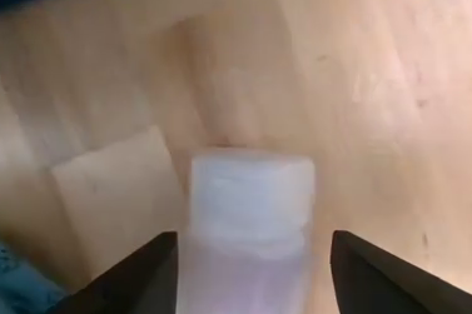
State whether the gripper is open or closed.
open
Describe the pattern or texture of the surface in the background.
light wood grain
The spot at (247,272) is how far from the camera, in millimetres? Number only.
117
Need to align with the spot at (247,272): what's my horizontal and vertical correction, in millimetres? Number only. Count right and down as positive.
-1, 9
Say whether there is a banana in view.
no, there isn't one
